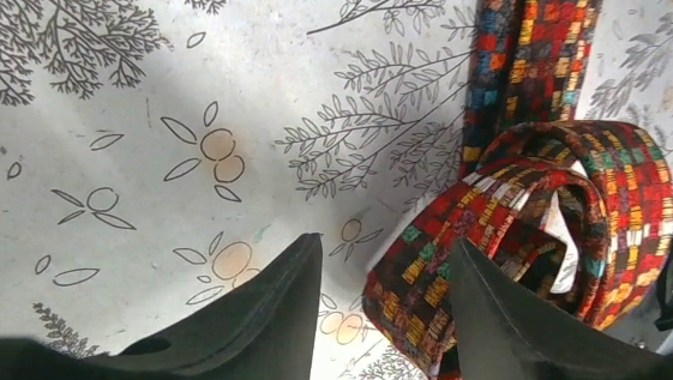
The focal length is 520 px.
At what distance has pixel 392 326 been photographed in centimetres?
16.9

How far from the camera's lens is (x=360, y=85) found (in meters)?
0.164

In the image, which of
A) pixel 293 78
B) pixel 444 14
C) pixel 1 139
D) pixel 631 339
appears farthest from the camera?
pixel 631 339

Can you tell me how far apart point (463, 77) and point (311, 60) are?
0.213 ft

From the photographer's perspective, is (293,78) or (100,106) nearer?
(100,106)

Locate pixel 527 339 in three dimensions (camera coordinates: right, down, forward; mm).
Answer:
(28, 22, 74)

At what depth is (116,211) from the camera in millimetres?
137

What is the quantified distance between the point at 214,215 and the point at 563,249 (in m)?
0.125

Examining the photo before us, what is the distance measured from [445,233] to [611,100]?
0.148m

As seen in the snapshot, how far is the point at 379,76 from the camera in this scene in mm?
167

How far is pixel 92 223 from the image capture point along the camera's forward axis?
0.135m

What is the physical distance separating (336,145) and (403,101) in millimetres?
29

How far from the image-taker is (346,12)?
0.501 feet

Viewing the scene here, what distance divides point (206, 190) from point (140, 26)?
4.6 cm

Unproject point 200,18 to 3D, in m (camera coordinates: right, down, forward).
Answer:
(-0.033, -0.043, 0.132)

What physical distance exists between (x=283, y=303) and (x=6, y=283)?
0.074m

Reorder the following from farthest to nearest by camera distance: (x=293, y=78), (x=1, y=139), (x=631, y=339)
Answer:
(x=631, y=339)
(x=293, y=78)
(x=1, y=139)

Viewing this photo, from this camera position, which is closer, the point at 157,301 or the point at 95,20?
the point at 95,20

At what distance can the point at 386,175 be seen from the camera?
0.598 ft

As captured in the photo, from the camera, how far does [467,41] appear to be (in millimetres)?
182

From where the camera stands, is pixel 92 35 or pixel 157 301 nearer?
pixel 92 35

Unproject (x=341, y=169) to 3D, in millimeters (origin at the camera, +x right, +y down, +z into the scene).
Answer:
(2, -7, 171)

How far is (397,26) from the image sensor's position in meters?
0.164
